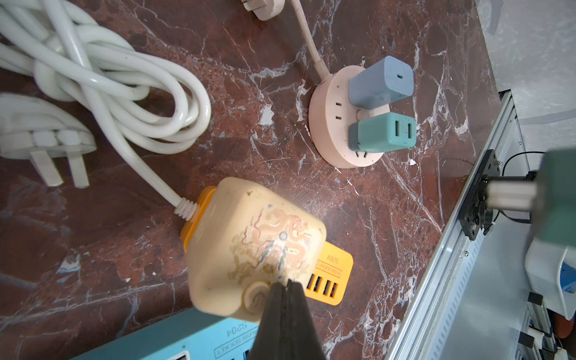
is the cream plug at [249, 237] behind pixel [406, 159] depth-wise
No

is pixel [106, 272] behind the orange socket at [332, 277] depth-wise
No

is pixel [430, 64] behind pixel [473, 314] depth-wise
No

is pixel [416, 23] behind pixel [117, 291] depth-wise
Yes

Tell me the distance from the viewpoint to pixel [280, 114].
20.1 centimeters from the camera.

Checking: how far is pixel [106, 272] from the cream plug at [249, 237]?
That's roughly 12.1 centimeters.

